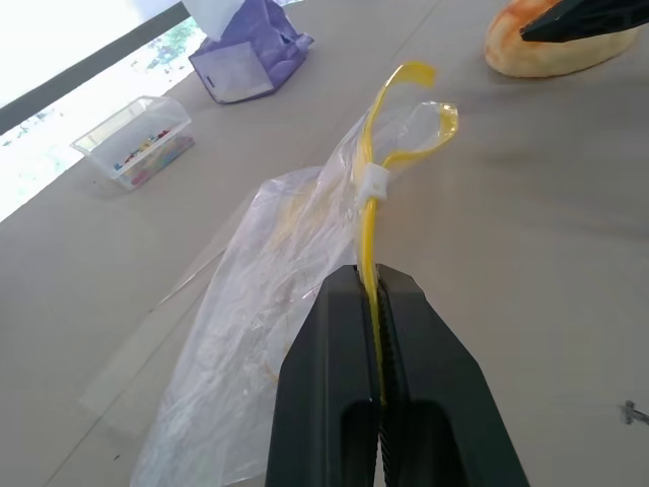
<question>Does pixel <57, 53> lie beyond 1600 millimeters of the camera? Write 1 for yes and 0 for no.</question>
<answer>0</answer>
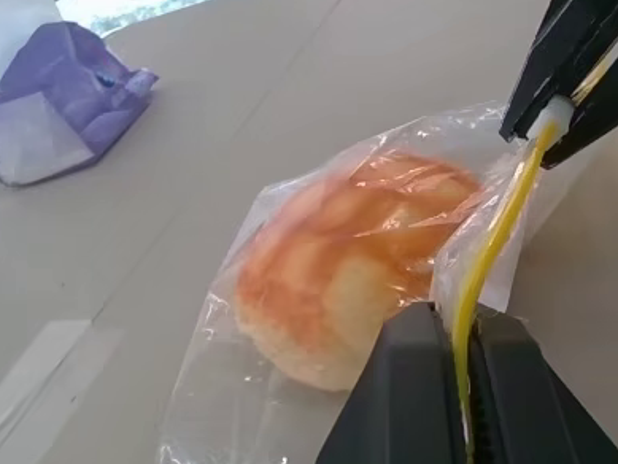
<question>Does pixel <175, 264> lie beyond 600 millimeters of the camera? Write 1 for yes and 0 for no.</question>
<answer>0</answer>
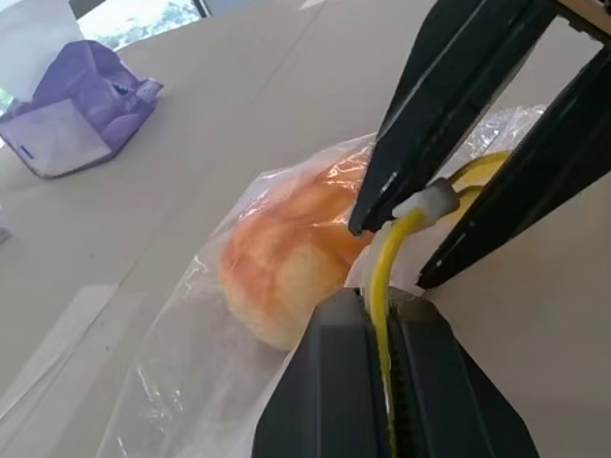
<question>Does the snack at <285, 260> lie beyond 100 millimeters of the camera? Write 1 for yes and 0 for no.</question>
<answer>1</answer>
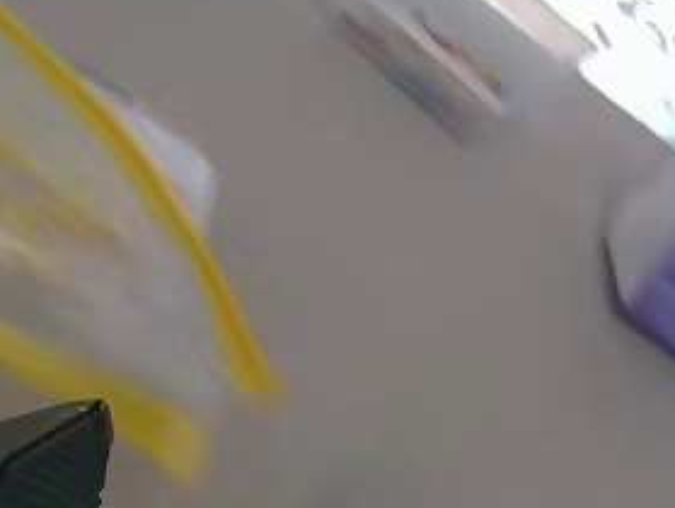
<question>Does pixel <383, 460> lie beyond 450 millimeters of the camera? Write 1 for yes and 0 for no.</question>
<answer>0</answer>
